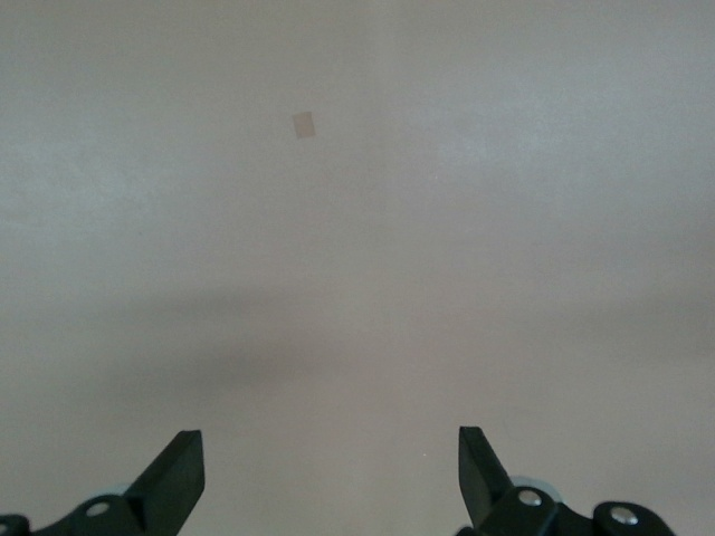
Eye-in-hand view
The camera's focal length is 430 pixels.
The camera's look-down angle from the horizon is 81°.
